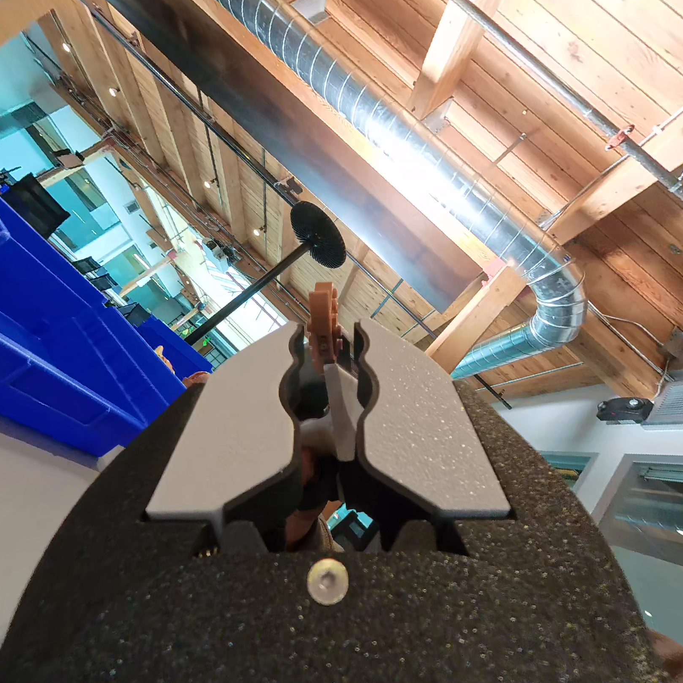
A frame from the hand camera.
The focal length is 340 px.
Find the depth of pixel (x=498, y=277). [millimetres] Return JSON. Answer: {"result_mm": 2309}
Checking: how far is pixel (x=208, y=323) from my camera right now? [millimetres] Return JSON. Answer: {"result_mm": 1611}
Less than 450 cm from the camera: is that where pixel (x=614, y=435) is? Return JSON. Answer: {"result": true}
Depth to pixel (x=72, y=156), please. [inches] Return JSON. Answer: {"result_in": 179.8}
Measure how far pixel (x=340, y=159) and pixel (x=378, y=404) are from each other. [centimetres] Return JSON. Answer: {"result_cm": 286.5}
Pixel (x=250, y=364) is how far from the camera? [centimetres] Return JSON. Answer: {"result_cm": 10.0}
